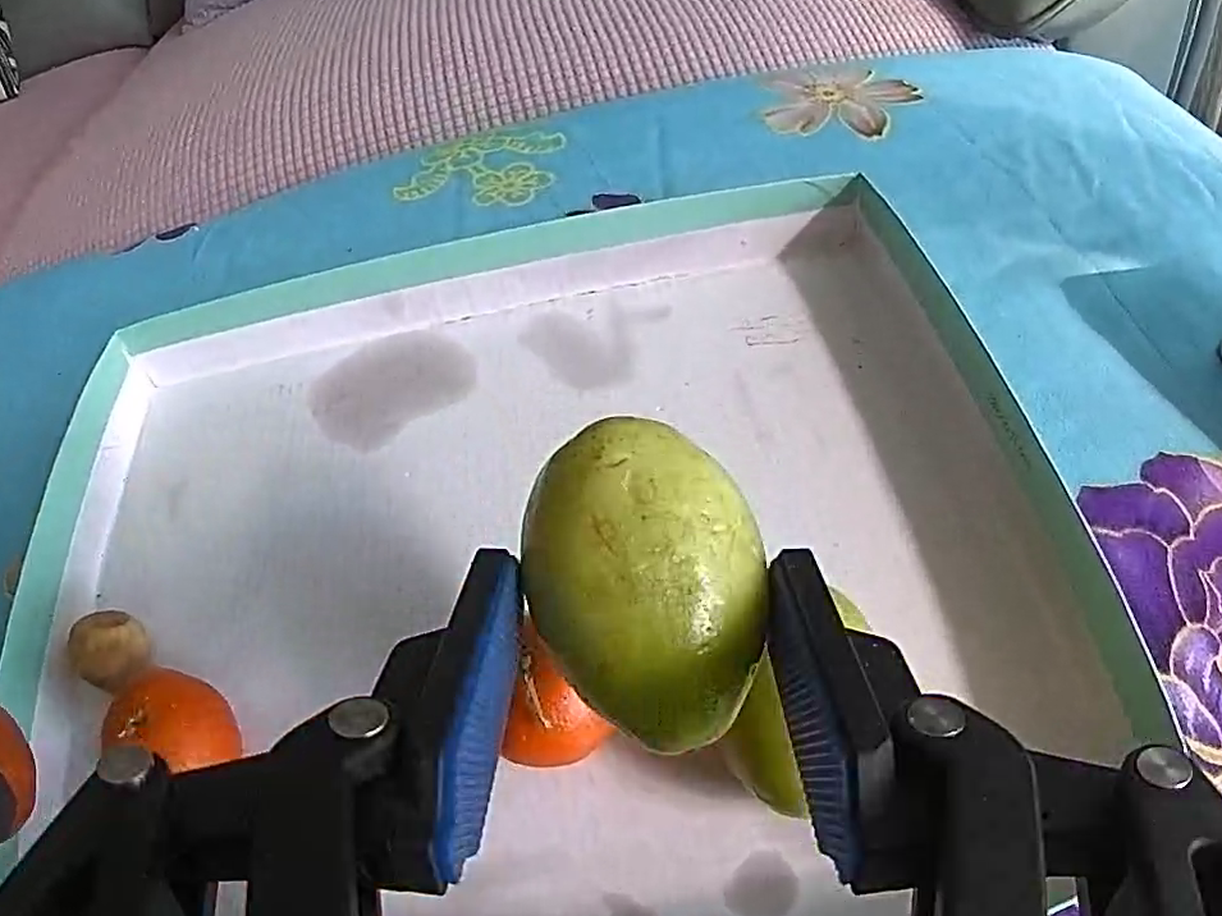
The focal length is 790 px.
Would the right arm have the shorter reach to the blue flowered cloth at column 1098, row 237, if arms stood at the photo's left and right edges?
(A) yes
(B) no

A

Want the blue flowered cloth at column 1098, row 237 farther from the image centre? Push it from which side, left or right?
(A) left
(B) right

A

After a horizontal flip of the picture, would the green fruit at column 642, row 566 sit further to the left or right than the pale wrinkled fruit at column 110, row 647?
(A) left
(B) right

A

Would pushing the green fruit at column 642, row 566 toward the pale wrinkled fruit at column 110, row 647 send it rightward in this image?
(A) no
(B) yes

A

